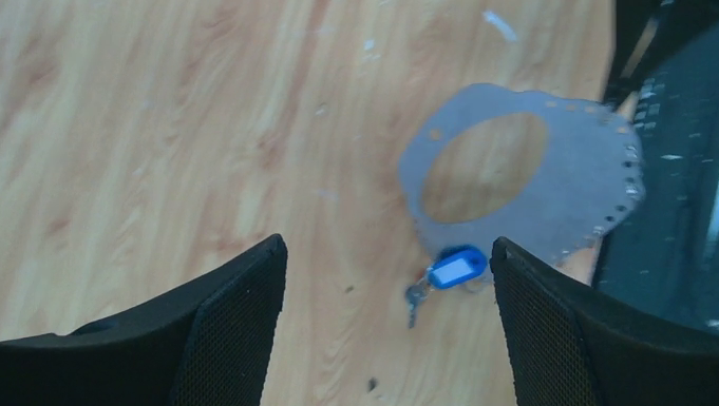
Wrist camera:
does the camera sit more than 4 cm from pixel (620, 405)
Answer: yes
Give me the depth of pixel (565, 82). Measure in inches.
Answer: 13.1 in
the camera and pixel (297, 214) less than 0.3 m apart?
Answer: no
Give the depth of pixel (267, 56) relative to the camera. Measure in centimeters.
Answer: 40.5 cm
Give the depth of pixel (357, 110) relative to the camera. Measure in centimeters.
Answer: 37.7 cm
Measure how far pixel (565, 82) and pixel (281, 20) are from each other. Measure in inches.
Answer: 9.7 in
